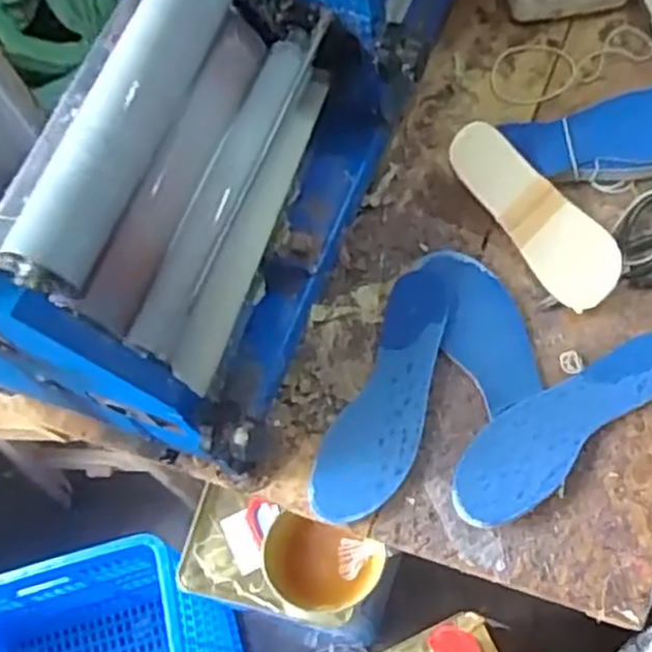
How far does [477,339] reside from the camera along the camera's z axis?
2.128ft

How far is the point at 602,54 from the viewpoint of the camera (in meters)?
0.779

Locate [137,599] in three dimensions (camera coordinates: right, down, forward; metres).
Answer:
(-0.330, 0.489, 1.295)

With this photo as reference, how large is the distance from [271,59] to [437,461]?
346 millimetres

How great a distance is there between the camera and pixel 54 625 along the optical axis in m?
1.291

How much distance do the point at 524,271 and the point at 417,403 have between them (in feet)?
0.534

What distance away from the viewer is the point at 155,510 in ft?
4.698

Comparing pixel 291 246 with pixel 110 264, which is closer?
pixel 110 264

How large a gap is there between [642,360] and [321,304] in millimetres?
286

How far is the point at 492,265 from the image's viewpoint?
0.686 meters

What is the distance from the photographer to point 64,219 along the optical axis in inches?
21.05

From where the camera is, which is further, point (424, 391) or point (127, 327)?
point (424, 391)

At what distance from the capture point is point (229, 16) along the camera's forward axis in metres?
0.646

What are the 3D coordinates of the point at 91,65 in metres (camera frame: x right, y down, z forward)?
(-0.176, -0.192, 0.679)

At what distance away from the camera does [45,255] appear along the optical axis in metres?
0.527

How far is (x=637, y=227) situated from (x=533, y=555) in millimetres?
316

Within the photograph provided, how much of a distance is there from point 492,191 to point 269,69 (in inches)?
8.20

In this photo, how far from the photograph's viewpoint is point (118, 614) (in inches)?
50.69

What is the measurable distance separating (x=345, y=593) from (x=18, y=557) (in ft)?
2.644

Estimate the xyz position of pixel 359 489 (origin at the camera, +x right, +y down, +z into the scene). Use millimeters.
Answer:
(28, 137, 602)
